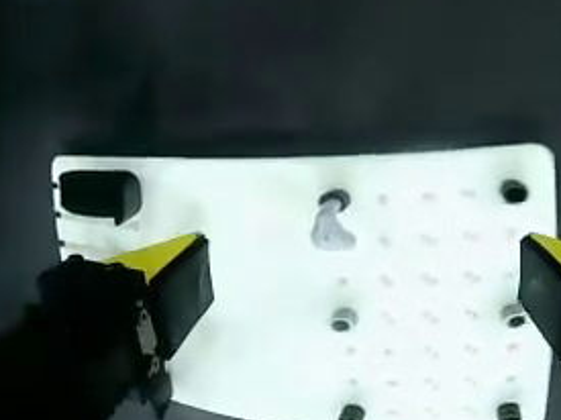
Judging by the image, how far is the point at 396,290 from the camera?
19.5 centimetres

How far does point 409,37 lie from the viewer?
0.181 m

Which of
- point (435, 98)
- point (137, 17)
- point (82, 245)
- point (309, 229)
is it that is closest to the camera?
point (435, 98)

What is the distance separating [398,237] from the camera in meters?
0.191

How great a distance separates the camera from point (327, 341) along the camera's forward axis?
8.37 inches

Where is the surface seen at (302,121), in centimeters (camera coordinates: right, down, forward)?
(1.1, -4.3, 20.7)

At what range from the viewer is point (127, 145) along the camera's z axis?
25.1 cm

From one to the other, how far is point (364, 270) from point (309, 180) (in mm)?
49

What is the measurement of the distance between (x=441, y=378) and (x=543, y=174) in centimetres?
11.2

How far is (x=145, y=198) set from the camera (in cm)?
24.1

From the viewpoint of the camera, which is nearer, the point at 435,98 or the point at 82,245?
the point at 435,98

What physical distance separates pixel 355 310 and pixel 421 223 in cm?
5.4

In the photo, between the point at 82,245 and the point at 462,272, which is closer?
the point at 462,272

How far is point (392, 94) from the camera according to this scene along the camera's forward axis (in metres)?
0.189

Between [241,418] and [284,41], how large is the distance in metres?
0.224

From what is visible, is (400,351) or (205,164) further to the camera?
(205,164)

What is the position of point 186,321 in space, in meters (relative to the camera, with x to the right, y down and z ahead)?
(-0.024, 0.028, 0.103)

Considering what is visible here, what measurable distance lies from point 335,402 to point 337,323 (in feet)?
0.177

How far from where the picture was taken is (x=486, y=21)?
166 millimetres

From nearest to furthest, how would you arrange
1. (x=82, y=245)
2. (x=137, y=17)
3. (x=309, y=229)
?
(x=309, y=229), (x=137, y=17), (x=82, y=245)

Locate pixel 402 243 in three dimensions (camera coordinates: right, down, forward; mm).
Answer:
(54, 16, 191)

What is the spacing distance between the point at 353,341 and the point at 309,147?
9.9cm

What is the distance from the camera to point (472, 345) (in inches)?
7.37
